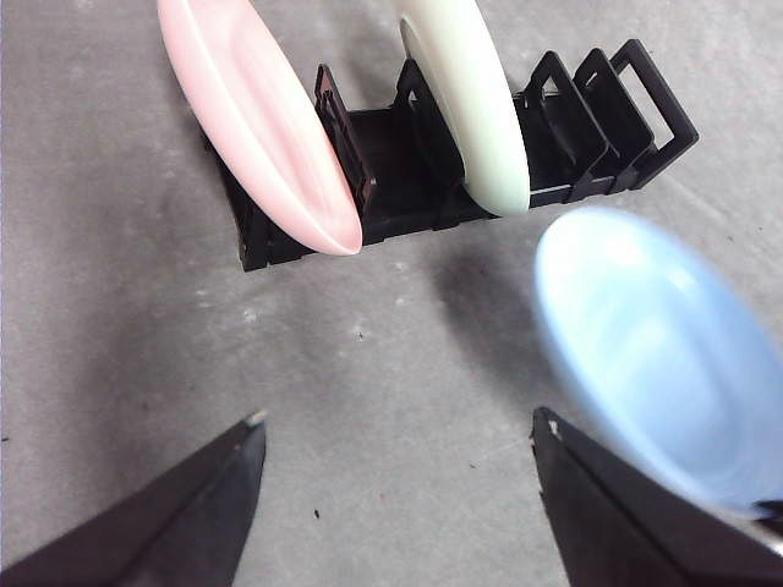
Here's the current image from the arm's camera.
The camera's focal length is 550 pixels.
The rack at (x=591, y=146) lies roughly 0.411 meters from the fingertips.
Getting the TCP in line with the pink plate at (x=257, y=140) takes 0.068 meters to the left and 0.047 meters up.
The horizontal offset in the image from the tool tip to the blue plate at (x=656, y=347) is 0.175 meters to the right.
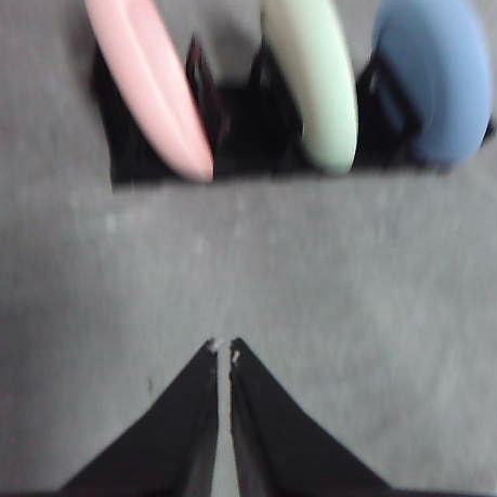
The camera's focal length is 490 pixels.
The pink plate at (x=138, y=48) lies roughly 0.224 meters from the fingertips.
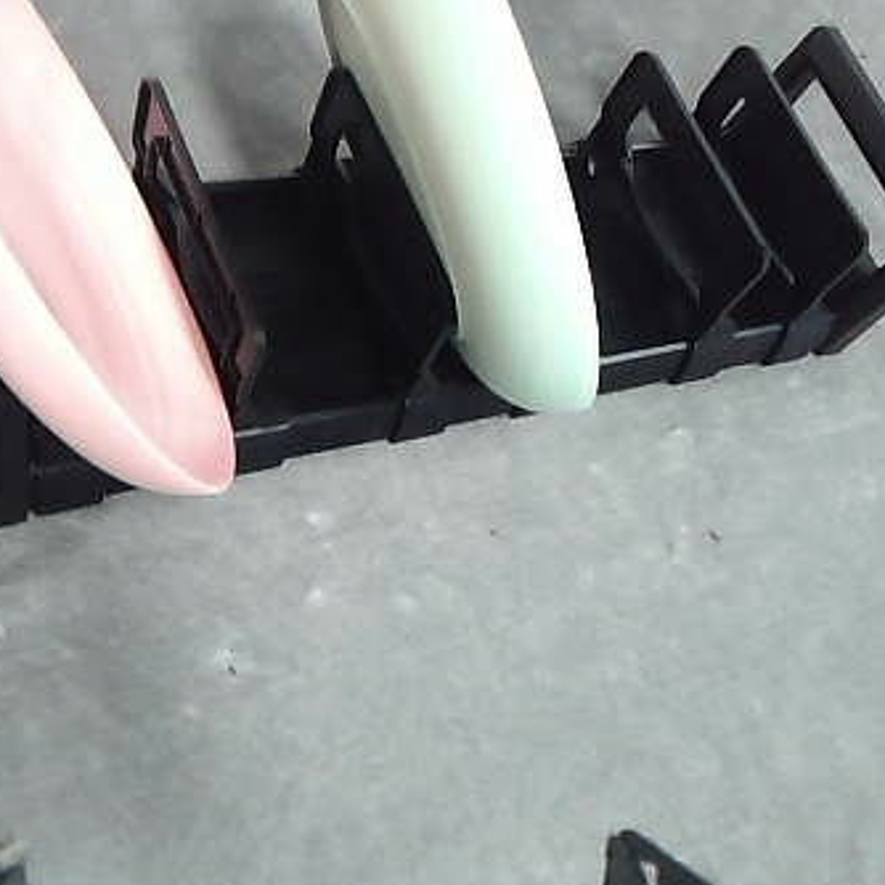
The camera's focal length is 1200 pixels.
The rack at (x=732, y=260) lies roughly 0.411 meters from the fingertips.
